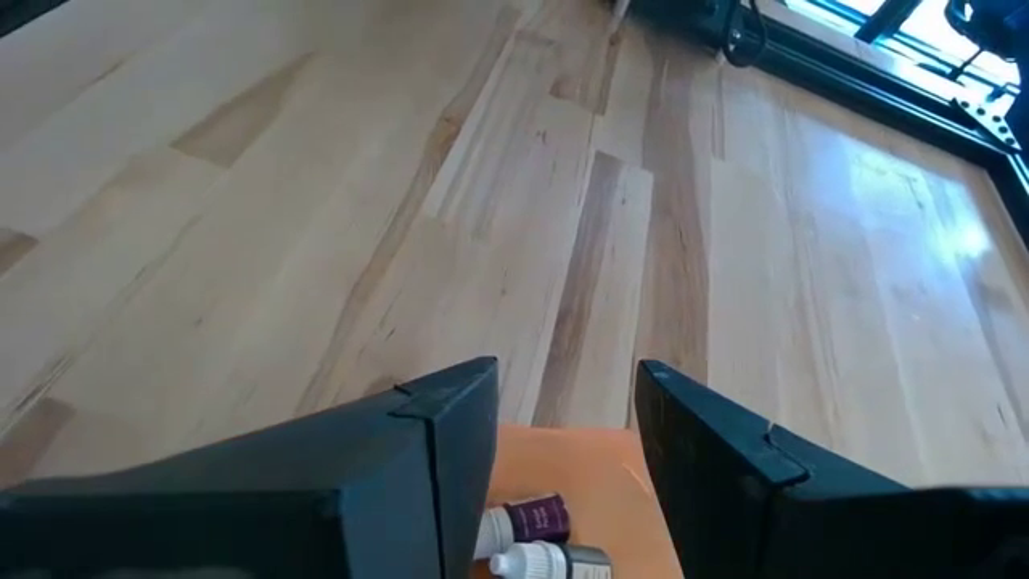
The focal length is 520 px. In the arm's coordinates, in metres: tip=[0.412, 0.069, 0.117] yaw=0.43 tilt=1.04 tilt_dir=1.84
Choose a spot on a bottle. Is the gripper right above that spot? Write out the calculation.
Bottle: pixel (534, 520)
Where the gripper would land: (468, 523)
Gap right in the image ≈ 0.022 m
Gap up in the image ≈ -0.001 m
Image right, in the arm's axes = (cos(yaw), sin(yaw)) = (cos(0.43), sin(0.43)) = (0.909, 0.417)
Image up, in the arm's axes = (-sin(yaw), cos(yaw)) = (-0.417, 0.909)
Move = gap right * image right + gap up * image up = 0.022 * (0.909, 0.417) + (-0.001) * (-0.417, 0.909) = (0.020, 0.008) m
Goal = tip + move = (0.412, 0.069) + (0.020, 0.008) = (0.432, 0.077) m
Distance to move = sqrt(0.020^2 + 0.008^2) = 0.022 m
Lined up (within 0.02 m)? 0.022 >= 0.02, so no
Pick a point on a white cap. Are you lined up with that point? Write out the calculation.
White cap: pixel (494, 539)
Where the gripper would land: (468, 523)
Gap right in the image ≈ 0.007 m
Gap up in the image ≈ -0.009 m
Image right, in the arm's axes = (cos(yaw), sin(yaw)) = (cos(0.43), sin(0.43)) = (0.909, 0.417)
Image up, in the arm's axes = (-sin(yaw), cos(yaw)) = (-0.417, 0.909)
Move = gap right * image right + gap up * image up = 0.007 * (0.909, 0.417) + (-0.009) * (-0.417, 0.909) = (0.010, -0.005) m
Goal = tip + move = (0.412, 0.069) + (0.010, -0.005) = (0.422, 0.064) m
Distance to move = sqrt(0.010^2 + (-0.005)^2) = 0.011 m
Lined up (within 0.02 m)? 0.011 < 0.02, so yes
